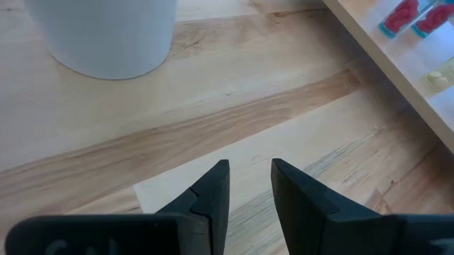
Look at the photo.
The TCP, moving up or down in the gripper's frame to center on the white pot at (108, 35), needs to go 0.06 metres up.
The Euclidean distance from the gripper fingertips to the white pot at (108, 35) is 0.11 metres.
